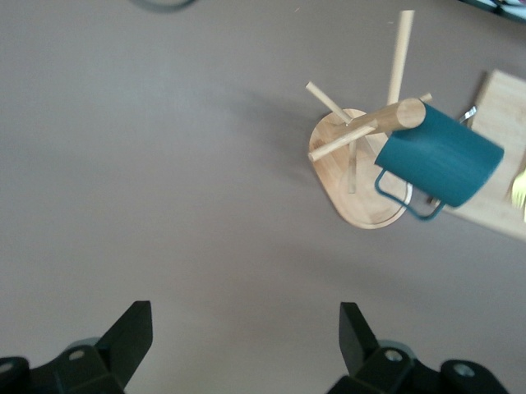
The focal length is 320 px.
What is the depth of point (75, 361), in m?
0.101
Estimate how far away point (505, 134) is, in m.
0.530
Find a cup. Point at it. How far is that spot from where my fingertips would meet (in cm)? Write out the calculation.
Where the fingertips would meet: at (245, 320), depth ≈ 16.4 cm
Cup: at (440, 156), depth ≈ 29.0 cm
Ahead = object depth - fingertip depth = 29.0 - 16.4 = 12.6 cm
Right of the fingertips ≈ 17.1 cm
Down from the fingertips ≈ -10.3 cm
Distance = sqrt(ahead^2 + right^2 + down^2) = sqrt(12.6^2 + 17.1^2 + (-10.3)^2) = 23.6 cm
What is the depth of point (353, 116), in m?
0.536
